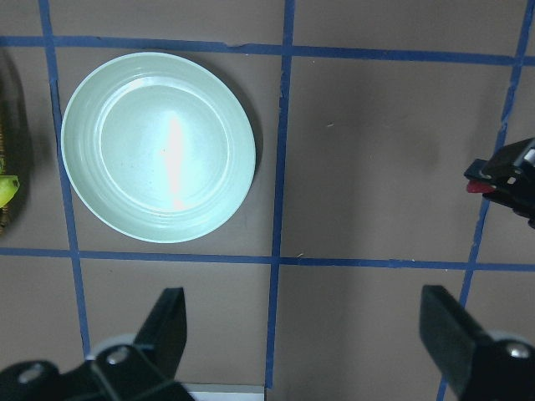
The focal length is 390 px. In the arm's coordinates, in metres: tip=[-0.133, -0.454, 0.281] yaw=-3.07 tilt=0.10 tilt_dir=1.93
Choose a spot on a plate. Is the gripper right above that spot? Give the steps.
Plate: pixel (159, 141)
Where the gripper would land: (282, 156)
Error right in the picture ~ -0.132 m
Error up in the picture ~ 0.020 m
Picture right, in the arm's axes = (cos(yaw), sin(yaw)) = (cos(-3.07), sin(-3.07)) = (-0.997, -0.072)
Picture up, in the arm's axes = (-sin(yaw), cos(yaw)) = (0.072, -0.997)
Move = error right * picture right + error up * picture up = -0.132 * (-0.997, -0.072) + 0.020 * (0.072, -0.997) = (0.133, -0.010) m
New position = tip + move = (-0.133, -0.454) + (0.133, -0.010) = (0.000, -0.464) m
Distance to move = sqrt(0.133**2 + (-0.010)**2) = 0.133 m
Lined up (within 0.02 m)? 0.133 >= 0.02, so no
